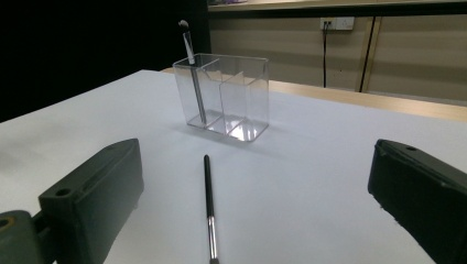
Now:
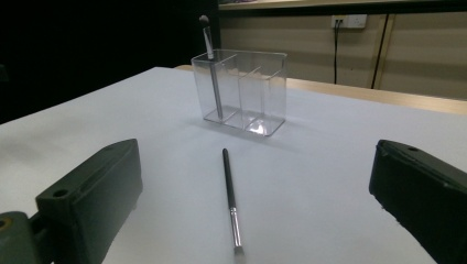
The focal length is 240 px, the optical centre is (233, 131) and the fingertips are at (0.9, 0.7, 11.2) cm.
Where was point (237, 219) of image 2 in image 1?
[214, 230]
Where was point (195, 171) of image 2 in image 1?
[175, 178]
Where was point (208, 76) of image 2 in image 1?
[190, 81]
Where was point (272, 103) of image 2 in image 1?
[254, 108]
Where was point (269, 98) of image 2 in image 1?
[251, 103]
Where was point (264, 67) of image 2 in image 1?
[247, 72]
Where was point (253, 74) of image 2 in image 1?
[235, 79]
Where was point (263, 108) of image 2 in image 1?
[246, 113]
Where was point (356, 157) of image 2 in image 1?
[340, 163]
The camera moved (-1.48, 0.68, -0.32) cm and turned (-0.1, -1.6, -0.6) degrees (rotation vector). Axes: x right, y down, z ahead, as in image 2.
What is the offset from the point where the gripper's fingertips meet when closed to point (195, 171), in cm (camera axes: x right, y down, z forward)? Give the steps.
Match in image 1: (175, 178)
Lens distortion: small
With the camera's turn undone = (175, 178) rotated by (0.1, 1.6, 0.6) degrees = (182, 177)
Parallax in x = 182 - 195 = -13 px
Pixels from centre = 182 - 233 = -51 px
Depth = (focal length × move right - pixels from centre × move ahead) / parallax = (240 × (-1.48) - (-51) × (-0.32)) / (-13) = (-355.2 - 16.32) / (-13) = -371.52 / (-13) = 28.6 cm
Right of the camera = (x - centre x) × depth / focal length = (195 - 233) × 28.6 / 240 = -4.5 cm
Down from the camera = (y - centre y) × depth / focal length = (171 - 131) × 28.6 / 240 = 4.8 cm
From the fingertips = (right, down, depth) - fingertips = (-4.5, 4.8, 28.6) - (0.9, 0.7, 11.2) = (-5.4, 4.1, 17.4) cm
Would the fingertips close on that exact spot? no
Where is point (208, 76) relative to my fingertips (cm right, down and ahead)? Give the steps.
Match in image 1: (190, 81)
Lens distortion: small
With the camera's turn undone = (190, 81) rotated by (0.1, 1.6, 0.6) degrees = (197, 80)
Parallax in x = 197 - 208 = -11 px
Pixels from centre = 197 - 233 = -36 px
Depth = (focal length × move right - pixels from centre × move ahead) / parallax = (240 × (-1.48) - (-36) × (-0.32)) / (-11) = (-355.2 - 11.52) / (-11) = -366.72 / (-11) = 33.3 cm
Right of the camera = (x - centre x) × depth / focal length = (208 - 233) × 33.3 / 240 = -3.5 cm
Down from the camera = (y - centre y) × depth / focal length = (76 - 131) × 33.3 / 240 = -7.6 cm
From the fingertips = (right, down, depth) - fingertips = (-3.5, -7.6, 33.3) - (0.9, 0.7, 11.2) = (-4.4, -8.3, 22.1) cm
Would the fingertips close on that exact spot? no
